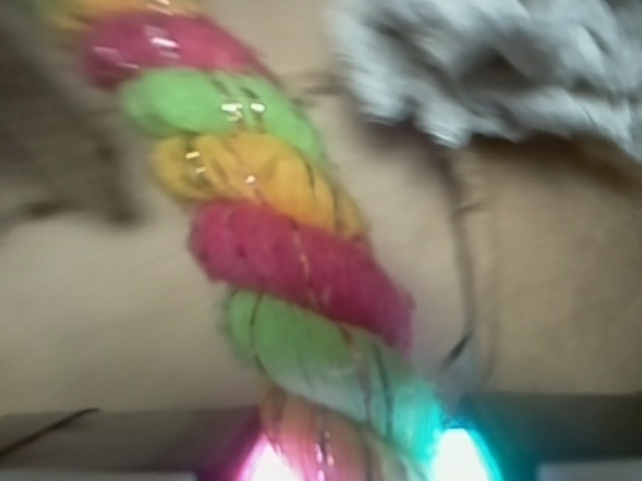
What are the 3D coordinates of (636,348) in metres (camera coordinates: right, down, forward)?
(0.069, 0.023, 0.104)

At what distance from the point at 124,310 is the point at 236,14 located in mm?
64

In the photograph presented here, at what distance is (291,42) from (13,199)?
2.56 inches

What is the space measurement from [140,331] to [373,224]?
0.171 ft

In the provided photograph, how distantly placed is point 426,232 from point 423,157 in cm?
1.6

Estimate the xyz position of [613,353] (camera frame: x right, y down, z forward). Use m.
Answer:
(0.063, 0.024, 0.103)

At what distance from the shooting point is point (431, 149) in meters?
0.105

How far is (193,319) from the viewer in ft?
0.340

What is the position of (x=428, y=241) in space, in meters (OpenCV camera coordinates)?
(0.022, 0.000, 0.104)

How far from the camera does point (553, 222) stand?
0.105 m

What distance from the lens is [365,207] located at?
0.104m

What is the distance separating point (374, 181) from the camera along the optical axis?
10.4cm

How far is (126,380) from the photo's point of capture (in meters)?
0.102

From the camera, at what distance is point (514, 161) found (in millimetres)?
105

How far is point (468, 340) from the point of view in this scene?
103mm

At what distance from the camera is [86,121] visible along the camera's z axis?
0.340 feet

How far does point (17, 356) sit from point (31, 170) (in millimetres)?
38
